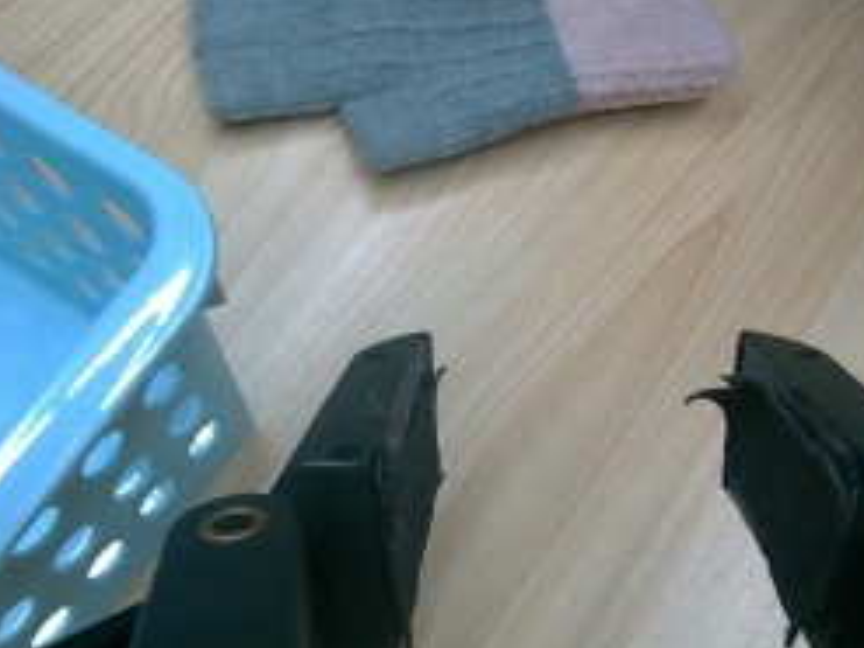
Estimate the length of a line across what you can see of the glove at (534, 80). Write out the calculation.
Actual size ≈ 15.4 cm
Edges: (204, 80), (722, 80)
Size in the image = 722 - 204 = 518 px
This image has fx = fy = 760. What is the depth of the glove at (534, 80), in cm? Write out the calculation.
Distance from the camera = focal length × actual size / size in the image = 760 × 15.4 / 518 = 22.6 cm
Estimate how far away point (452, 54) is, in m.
0.227
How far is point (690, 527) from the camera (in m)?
0.190
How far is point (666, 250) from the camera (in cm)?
22.0
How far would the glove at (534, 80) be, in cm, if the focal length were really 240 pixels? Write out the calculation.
Distance from the camera = focal length × actual size / size in the image = 240 × 15.4 / 518 = 7.1 cm
